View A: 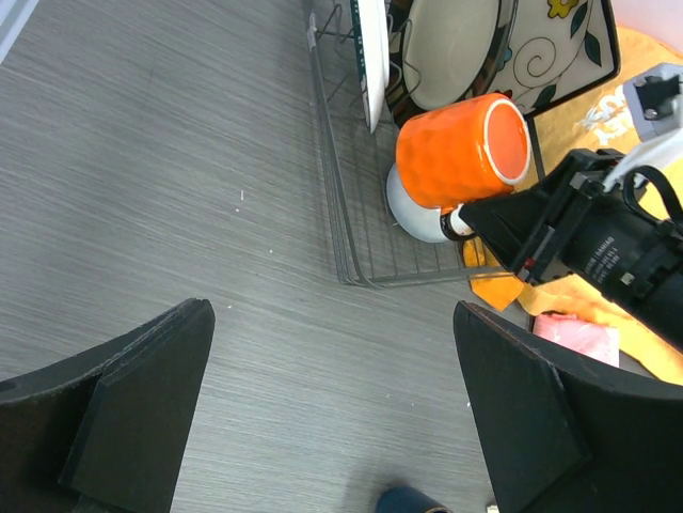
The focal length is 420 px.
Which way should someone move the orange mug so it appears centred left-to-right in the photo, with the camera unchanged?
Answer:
left
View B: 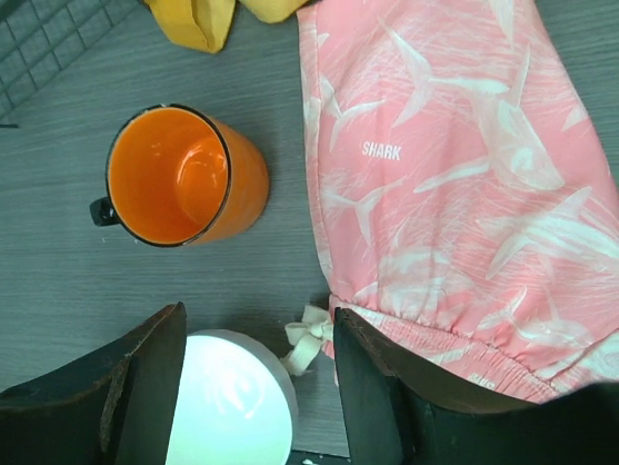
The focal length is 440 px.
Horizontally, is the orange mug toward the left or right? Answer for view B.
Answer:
left
